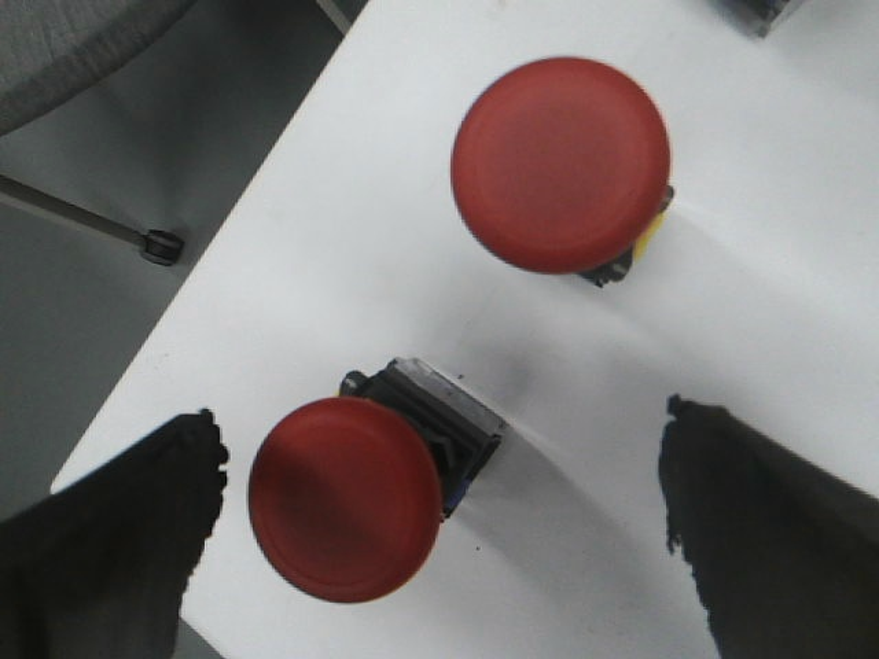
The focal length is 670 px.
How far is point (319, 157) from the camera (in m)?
0.208
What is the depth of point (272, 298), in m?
0.212
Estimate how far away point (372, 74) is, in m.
0.204
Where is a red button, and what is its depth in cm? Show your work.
Pixel: (563, 157)
Opposite edges: (452, 165), (669, 165)
Size in pixels = 669 - 452 = 217 px
Real size ≈ 3.8 cm
Depth = focal length · real size / size in pixels = 670 · 3.8 / 217 = 11.7 cm
